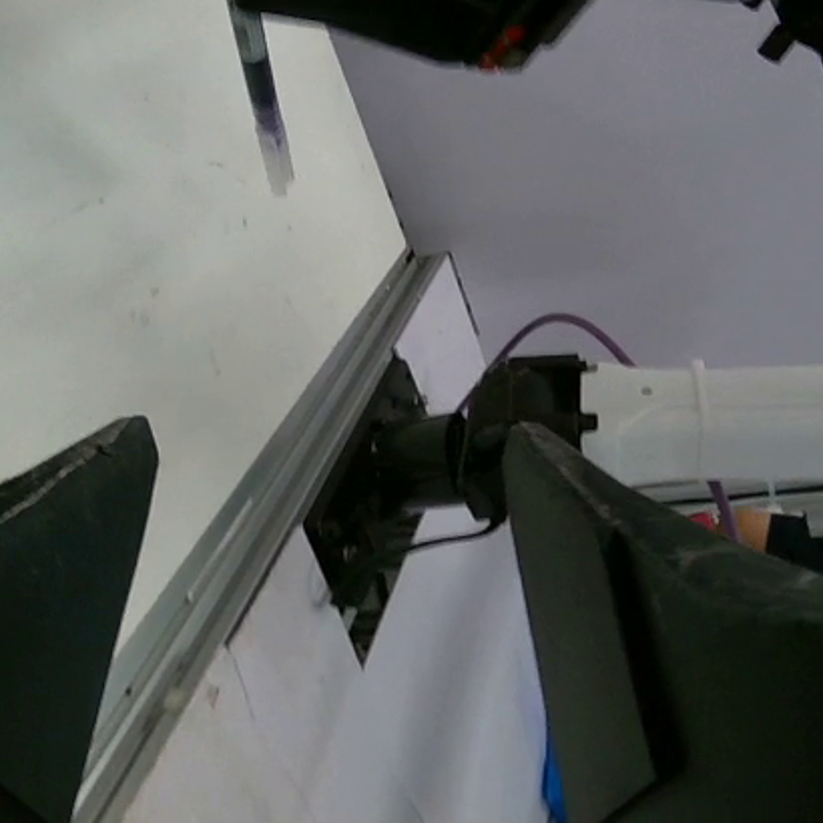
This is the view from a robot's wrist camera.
Prompt: Please report the distance between the fingertips and the pen located at (245, 33). No need to be exact.
Response: 14 cm away.

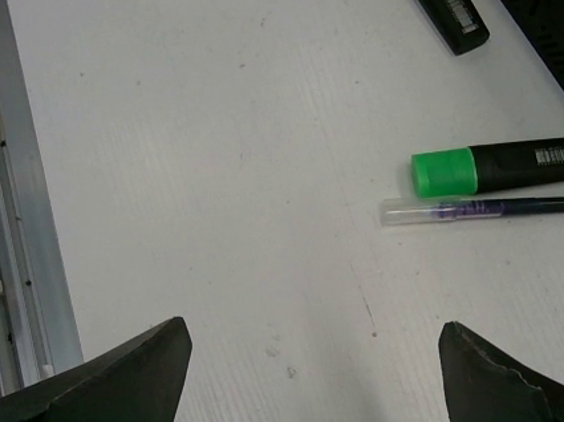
Prompt: Please report the distance between the fingertips and the purple pen. No need to be exact.
Response: 18 cm away.

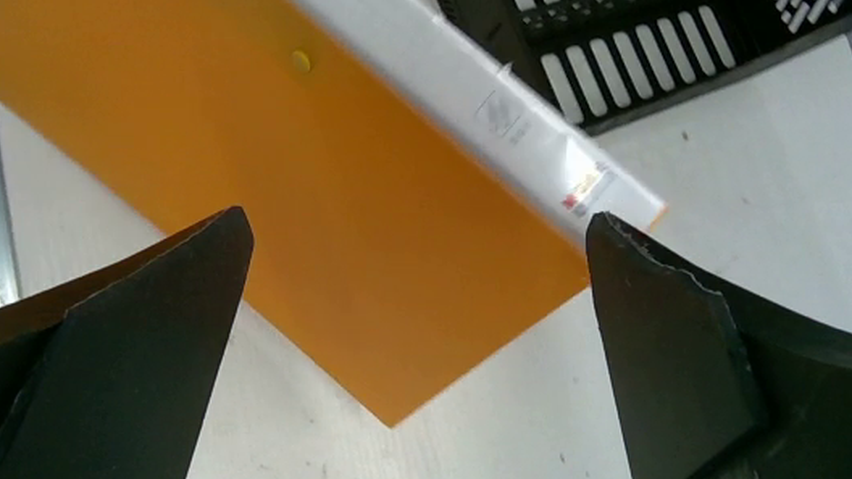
Prompt: Please report the distance between the fingertips and the folder located at (250, 165). No need to be exact.
Response: 14 cm away.

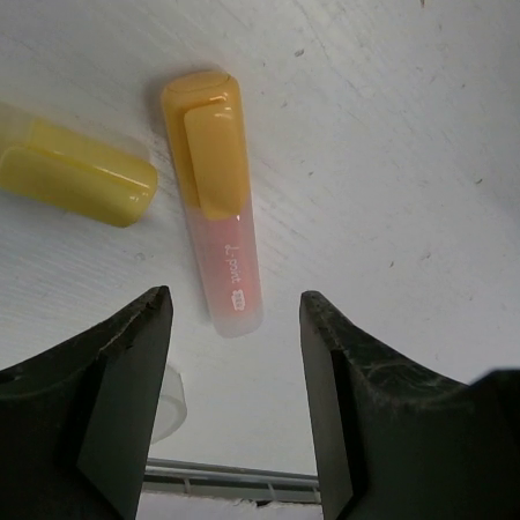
Prompt: Please report the distance between the fingertips and the orange-capped pink plastic highlighter. No need to be exact.
Response: 3 cm away.

